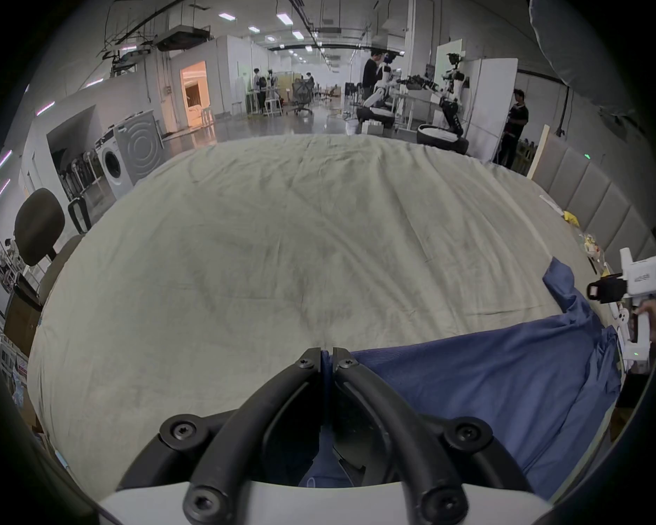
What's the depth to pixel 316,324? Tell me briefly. Depth: 19.4cm.
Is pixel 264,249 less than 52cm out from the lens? Yes.
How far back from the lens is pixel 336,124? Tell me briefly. Estimated at 332.5cm.
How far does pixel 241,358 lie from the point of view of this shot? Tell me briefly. I'd estimate 16.6cm.
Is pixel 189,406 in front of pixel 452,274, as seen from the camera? Yes.
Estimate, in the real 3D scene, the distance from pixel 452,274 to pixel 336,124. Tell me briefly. Roughly 412.6cm in a straight line.
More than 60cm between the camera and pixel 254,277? No.
